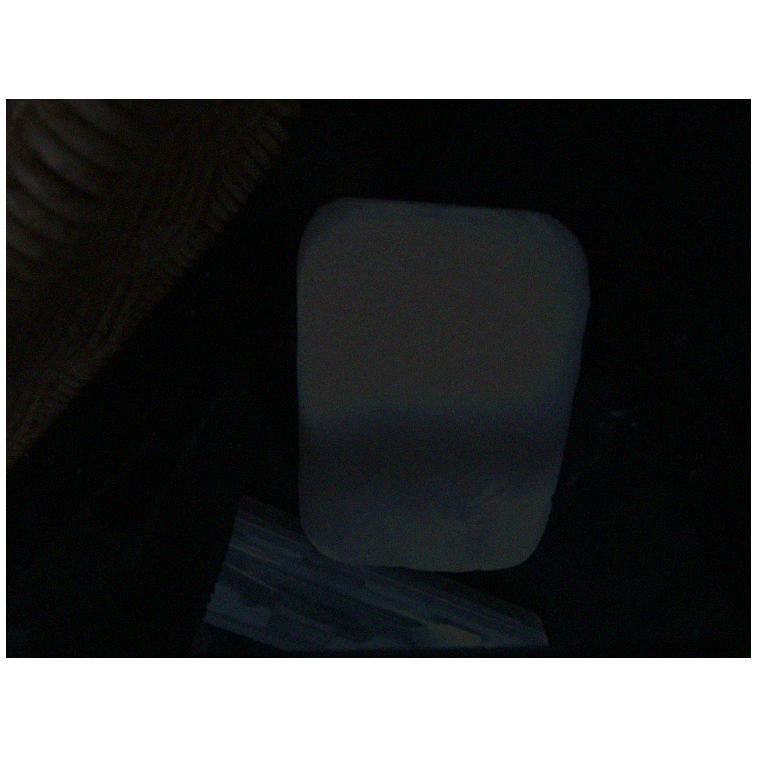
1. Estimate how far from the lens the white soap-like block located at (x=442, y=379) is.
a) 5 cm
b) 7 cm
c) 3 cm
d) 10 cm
d
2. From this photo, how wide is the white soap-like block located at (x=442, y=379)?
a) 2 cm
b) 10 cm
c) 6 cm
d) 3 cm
c
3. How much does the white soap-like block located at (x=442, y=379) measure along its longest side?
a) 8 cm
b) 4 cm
a
